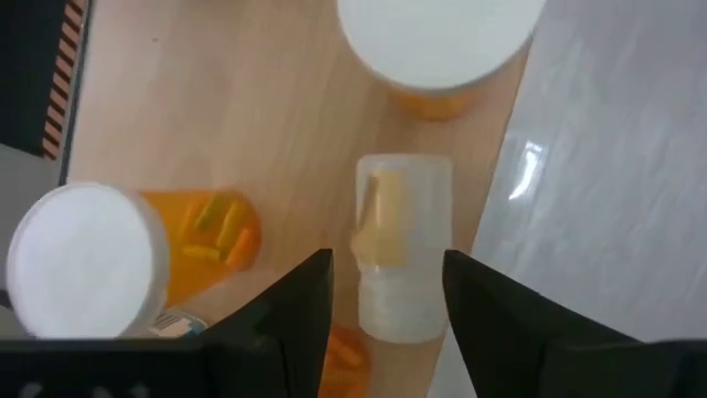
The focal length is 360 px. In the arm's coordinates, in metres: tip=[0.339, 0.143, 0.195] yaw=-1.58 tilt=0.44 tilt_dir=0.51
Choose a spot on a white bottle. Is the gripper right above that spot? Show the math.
White bottle: pixel (400, 260)
Where the gripper would land: (397, 257)
Error right in the image: about 0.001 m
Error up in the image: about -0.002 m
Image right, in the arm's axes = (cos(yaw), sin(yaw)) = (cos(-1.58), sin(-1.58)) = (-0.009, -1.000)
Image up, in the arm's axes = (-sin(yaw), cos(yaw)) = (1.000, -0.009)
Move = error right * image right + error up * image up = 0.001 * (-0.009, -1.000) + (-0.002) * (1.000, -0.009) = (-0.002, -0.001) m
New position = tip + move = (0.339, 0.143) + (-0.002, -0.001) = (0.337, 0.142) m
Length of the move = sqrt((-0.002)^2 + (-0.001)^2) = 0.002 m
Lined up (within 0.02 m)? 0.002 < 0.02, so yes
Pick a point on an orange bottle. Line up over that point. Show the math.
Orange bottle: pixel (123, 260)
Where the gripper would land: (397, 257)
Error right in the image: about -0.061 m
Error up in the image: about 0.003 m
Image right, in the arm's axes = (cos(yaw), sin(yaw)) = (cos(-1.58), sin(-1.58)) = (-0.009, -1.000)
Image up, in the arm's axes = (-sin(yaw), cos(yaw)) = (1.000, -0.009)
Move = error right * image right + error up * image up = -0.061 * (-0.009, -1.000) + 0.003 * (1.000, -0.009) = (0.004, 0.061) m
New position = tip + move = (0.339, 0.143) + (0.004, 0.061) = (0.343, 0.204) m
Length of the move = sqrt(0.004^2 + 0.061^2) = 0.061 m
Lined up before the move (within 0.02 m)? 0.061 >= 0.02, so no
